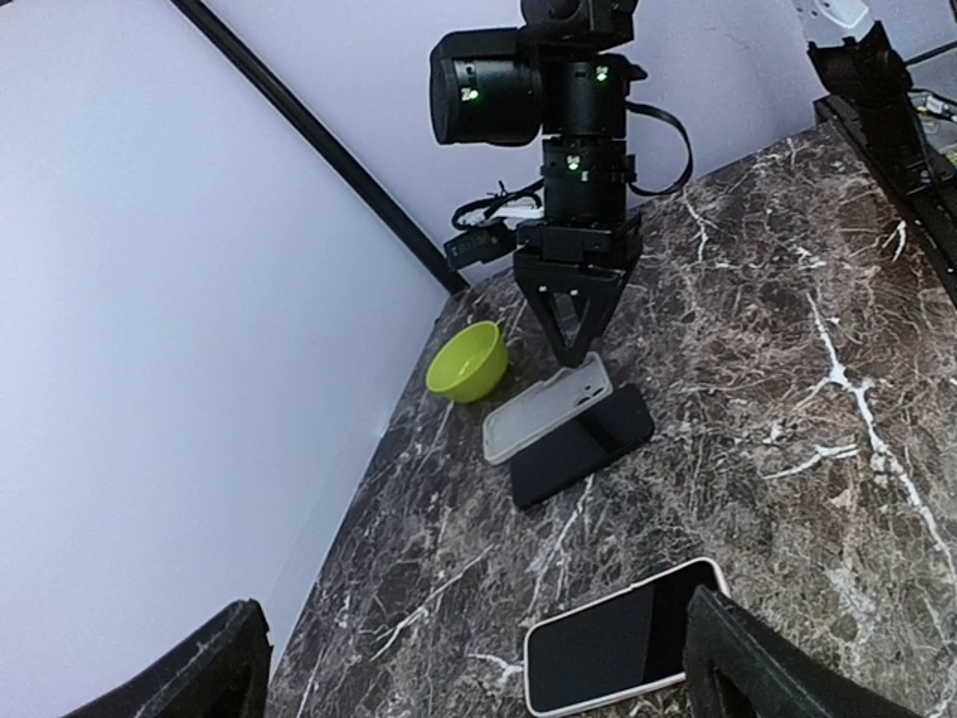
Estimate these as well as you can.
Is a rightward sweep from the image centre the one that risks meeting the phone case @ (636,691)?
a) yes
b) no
a
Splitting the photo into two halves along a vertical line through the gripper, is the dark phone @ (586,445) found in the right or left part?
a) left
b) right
b
